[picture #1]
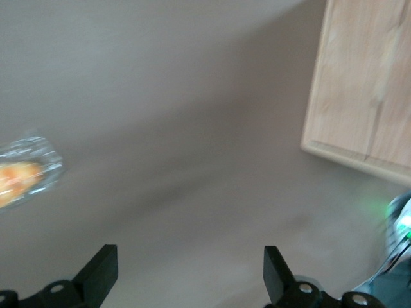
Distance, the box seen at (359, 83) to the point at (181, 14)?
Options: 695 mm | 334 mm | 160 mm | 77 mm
334 mm
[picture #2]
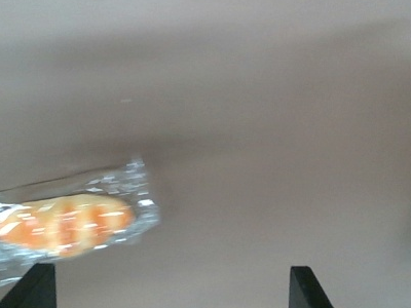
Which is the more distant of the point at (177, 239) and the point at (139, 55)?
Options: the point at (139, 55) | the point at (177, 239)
the point at (177, 239)
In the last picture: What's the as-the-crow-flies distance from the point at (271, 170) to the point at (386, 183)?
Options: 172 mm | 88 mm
172 mm
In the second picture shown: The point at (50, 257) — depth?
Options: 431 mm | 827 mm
431 mm
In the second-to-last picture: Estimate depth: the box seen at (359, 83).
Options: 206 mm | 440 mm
440 mm
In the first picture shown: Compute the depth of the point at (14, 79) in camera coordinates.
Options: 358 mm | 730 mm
358 mm
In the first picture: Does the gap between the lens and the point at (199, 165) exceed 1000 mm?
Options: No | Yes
No
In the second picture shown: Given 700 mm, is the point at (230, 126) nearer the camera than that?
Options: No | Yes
Yes
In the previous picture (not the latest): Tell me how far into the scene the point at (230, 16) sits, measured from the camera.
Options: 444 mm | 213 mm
444 mm
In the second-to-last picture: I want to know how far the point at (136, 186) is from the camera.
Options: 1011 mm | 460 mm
460 mm
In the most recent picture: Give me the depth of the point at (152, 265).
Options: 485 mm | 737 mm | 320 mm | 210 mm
485 mm
